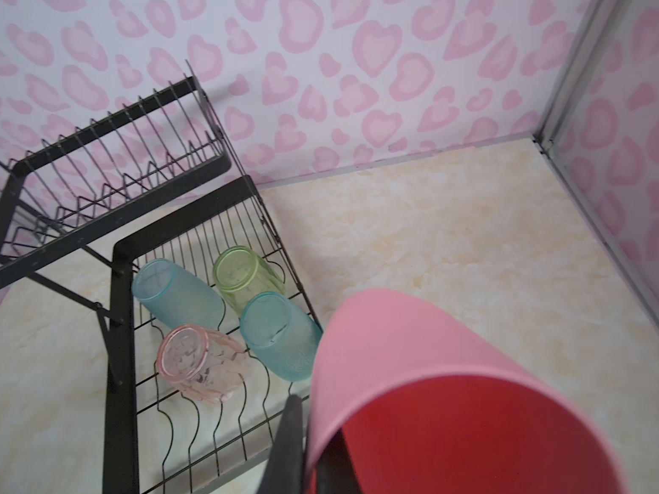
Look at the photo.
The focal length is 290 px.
How much is the distance from the point at (629, 104) to the point at (480, 458)? I need it in inches.
21.2

What distance is the point at (271, 481) from the camera at? I need it in inches.
2.4

Work out how far the point at (450, 229) is from the camera's viewpoint. I need it in inches.
18.7

Is the point at (629, 104) nearer to the camera than the point at (480, 458), or the other way round?
point at (480, 458)

Not the pixel distance, the real one: how far is the point at (122, 276) from the point at (271, 481)? I need it in inches.
21.7

Is the point at (335, 49) nearer than 24 in to the camera or not?
Yep.

